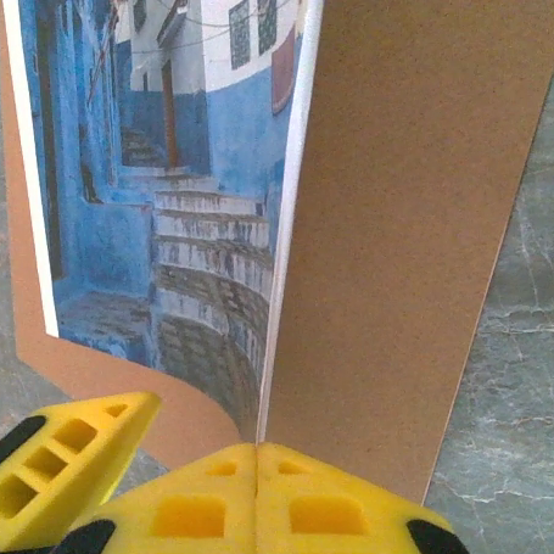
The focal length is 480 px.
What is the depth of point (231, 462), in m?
0.08
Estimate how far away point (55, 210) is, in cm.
29.0
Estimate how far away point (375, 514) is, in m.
0.07
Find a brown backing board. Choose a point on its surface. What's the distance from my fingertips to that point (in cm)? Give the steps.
Where the fingertips would meet: pixel (261, 467), depth ≈ 9.3 cm
Brown backing board: pixel (431, 85), depth ≈ 14.6 cm
Forward = object depth − fingertip depth = 14.6 − 9.3 = 5.3 cm
Right of the fingertips ≈ 5.3 cm
Down from the fingertips ≈ -9.8 cm
Distance = √(forward² + right² + down²) = √(5.3² + 5.3² + (-9.8)²) = 12.3 cm
